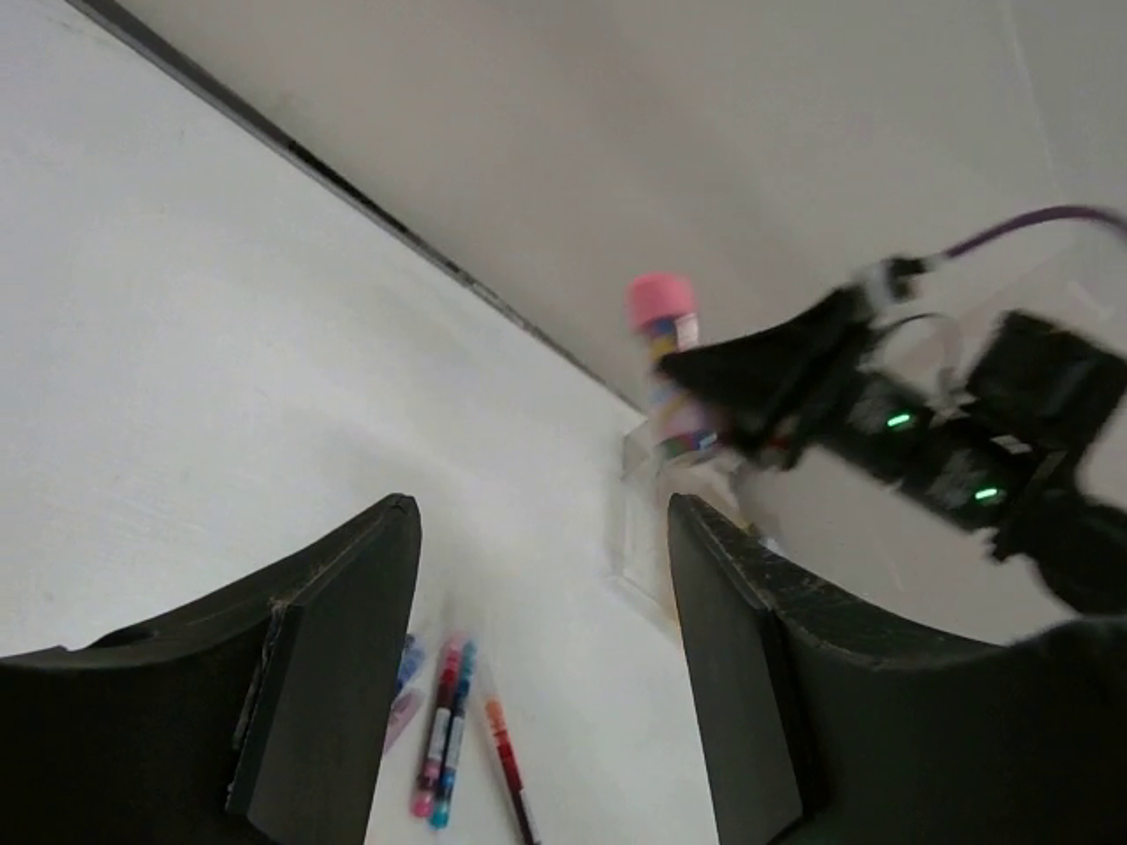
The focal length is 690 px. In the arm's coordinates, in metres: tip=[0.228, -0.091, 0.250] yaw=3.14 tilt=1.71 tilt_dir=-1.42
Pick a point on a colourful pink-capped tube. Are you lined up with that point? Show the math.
Colourful pink-capped tube: pixel (659, 298)
Spot straight below the gripper: (76, 829)
Error right in the image ~ 0.124 m
Error up in the image ~ 0.295 m
Image right, in the arm's axes = (cos(yaw), sin(yaw)) = (cos(3.14), sin(3.14)) = (-1.000, 0.002)
Image up, in the arm's axes = (-sin(yaw), cos(yaw)) = (-0.002, -1.000)
Move = error right * image right + error up * image up = 0.124 * (-1.000, 0.002) + 0.295 * (-0.002, -1.000) = (-0.125, -0.295) m
Goal = tip + move = (0.228, -0.091) + (-0.125, -0.295) = (0.103, -0.386) m
Length of the move = sqrt((-0.125)**2 + (-0.295)**2) = 0.320 m
Lined up (within 0.02 m)? 0.320 >= 0.02, so no
